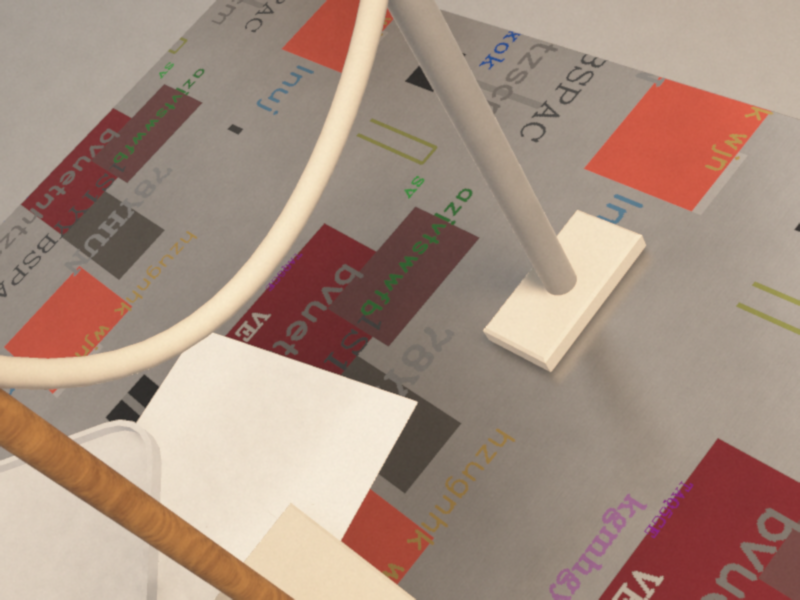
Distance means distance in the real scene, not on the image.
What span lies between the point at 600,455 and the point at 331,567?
16.8 cm

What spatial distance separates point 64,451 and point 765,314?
391 millimetres

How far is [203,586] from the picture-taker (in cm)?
68.4

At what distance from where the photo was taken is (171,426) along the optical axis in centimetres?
77.1

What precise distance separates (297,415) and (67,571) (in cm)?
18.6

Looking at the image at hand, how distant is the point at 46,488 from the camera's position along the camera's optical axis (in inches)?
30.87

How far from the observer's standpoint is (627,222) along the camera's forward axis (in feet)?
2.312

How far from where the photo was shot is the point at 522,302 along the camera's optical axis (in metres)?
0.684

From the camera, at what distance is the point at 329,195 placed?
0.837 meters

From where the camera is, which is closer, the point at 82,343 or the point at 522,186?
the point at 522,186

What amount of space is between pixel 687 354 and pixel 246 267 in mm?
275

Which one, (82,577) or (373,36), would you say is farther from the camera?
(82,577)

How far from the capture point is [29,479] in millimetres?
796

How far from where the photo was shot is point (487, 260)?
28.97 inches

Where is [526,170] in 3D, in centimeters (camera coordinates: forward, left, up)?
(76.7, -8.8, 9.0)

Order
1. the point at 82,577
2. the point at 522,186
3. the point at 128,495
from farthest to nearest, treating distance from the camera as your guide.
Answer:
the point at 82,577 → the point at 522,186 → the point at 128,495

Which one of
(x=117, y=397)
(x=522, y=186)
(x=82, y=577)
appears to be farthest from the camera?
(x=117, y=397)

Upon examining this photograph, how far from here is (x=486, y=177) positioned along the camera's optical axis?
23.35 inches

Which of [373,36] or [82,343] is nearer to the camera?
[373,36]

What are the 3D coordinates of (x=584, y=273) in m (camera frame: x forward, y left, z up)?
(0.677, -0.114, 0.016)

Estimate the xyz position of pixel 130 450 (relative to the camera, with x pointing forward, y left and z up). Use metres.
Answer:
(0.770, 0.189, -0.106)

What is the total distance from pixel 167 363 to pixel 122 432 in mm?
60

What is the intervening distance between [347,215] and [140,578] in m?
0.295
